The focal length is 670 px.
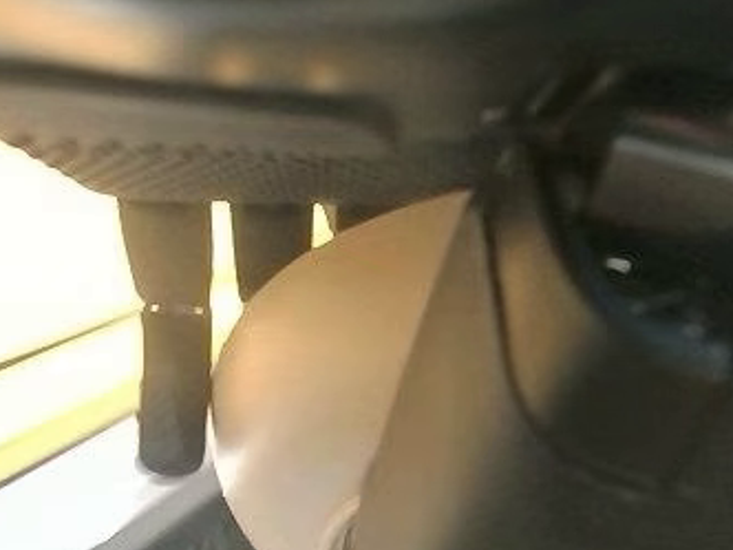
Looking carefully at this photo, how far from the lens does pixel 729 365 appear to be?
0.149 feet

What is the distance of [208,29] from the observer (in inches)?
2.19

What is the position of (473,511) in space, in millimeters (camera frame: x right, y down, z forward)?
(10, 21, 58)

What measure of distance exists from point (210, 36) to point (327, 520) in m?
0.069

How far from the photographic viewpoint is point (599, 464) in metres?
0.050

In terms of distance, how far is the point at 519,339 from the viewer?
0.052 m

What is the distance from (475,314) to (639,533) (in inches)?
0.88

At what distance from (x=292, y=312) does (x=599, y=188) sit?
0.157ft

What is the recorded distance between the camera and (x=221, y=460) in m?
0.102

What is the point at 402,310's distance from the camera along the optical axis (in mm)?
79

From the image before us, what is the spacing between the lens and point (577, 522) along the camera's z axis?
0.174 feet

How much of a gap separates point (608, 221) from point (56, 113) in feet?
0.159

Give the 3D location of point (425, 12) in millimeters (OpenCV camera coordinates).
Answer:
(5, -20, 56)

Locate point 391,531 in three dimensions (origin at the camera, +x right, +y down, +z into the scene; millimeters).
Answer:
(3, 28, 70)

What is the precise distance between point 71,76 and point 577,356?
45 millimetres

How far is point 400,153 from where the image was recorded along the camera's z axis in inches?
2.60

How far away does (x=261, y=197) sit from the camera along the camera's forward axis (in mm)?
82
